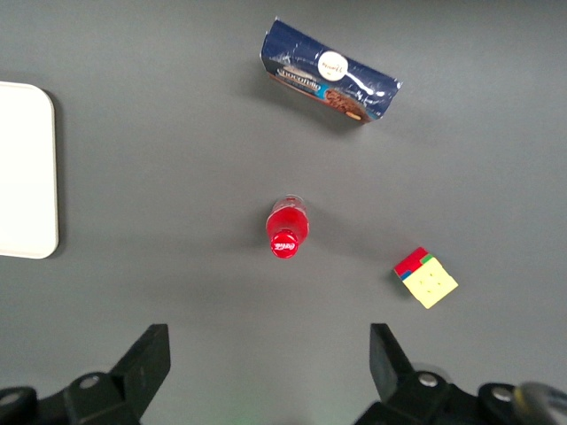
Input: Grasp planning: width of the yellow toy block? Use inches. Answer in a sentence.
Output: To grasp the yellow toy block, the gripper must open about 2.2 in.
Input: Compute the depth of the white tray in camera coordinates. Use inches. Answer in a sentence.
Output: The camera is separated from the white tray by 20.9 in.
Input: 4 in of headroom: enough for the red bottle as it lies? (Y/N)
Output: N
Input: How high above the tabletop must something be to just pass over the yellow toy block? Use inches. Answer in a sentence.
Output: The top of the yellow toy block is 2.3 in above the tabletop.
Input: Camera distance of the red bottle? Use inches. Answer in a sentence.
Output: Along the camera's viewing axis, the red bottle is 14.3 in out.
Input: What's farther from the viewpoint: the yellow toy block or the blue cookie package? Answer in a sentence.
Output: Of the yellow toy block and the blue cookie package, the one farther from the camera is the yellow toy block.
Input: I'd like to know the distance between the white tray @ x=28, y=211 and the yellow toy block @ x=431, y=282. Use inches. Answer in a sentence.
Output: From the white tray @ x=28, y=211 to the yellow toy block @ x=431, y=282 it is 24.4 in.
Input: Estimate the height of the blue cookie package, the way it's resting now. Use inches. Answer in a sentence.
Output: In this pose, the height of the blue cookie package is 5.0 in.
